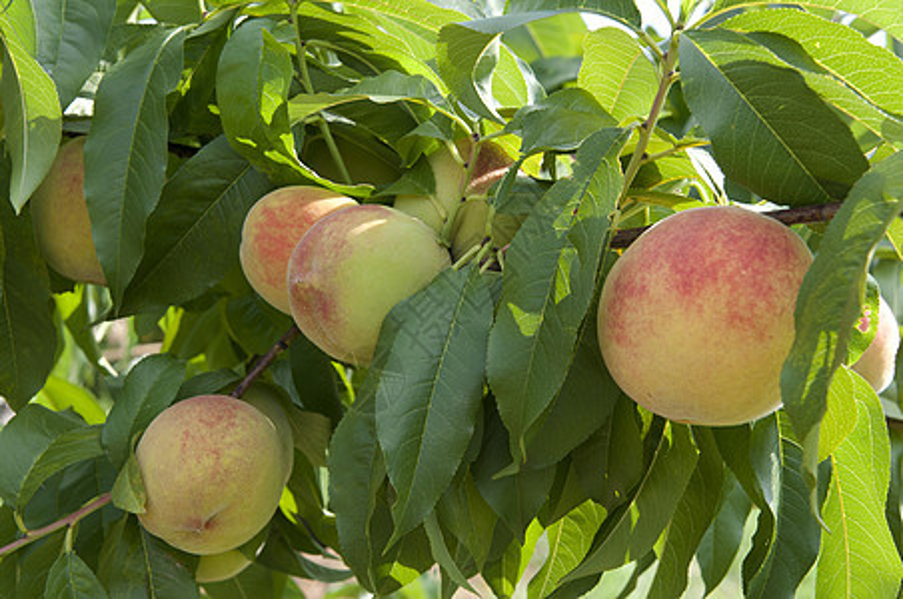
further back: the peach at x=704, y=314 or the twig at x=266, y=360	The twig
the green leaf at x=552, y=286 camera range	0.521 m
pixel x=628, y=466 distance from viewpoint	0.569 m
